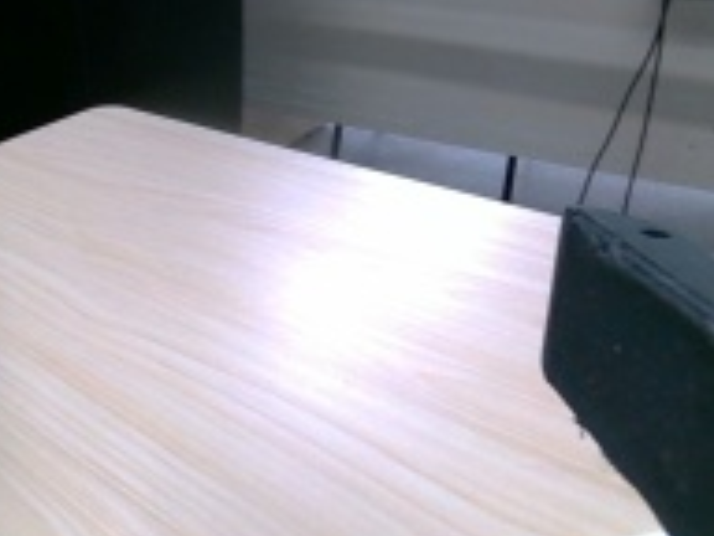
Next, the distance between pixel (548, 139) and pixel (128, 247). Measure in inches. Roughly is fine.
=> around 47 in
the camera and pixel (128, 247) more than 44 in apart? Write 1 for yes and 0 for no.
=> 0
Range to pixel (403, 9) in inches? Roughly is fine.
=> around 61 in
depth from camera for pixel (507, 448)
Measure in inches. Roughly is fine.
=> around 13 in
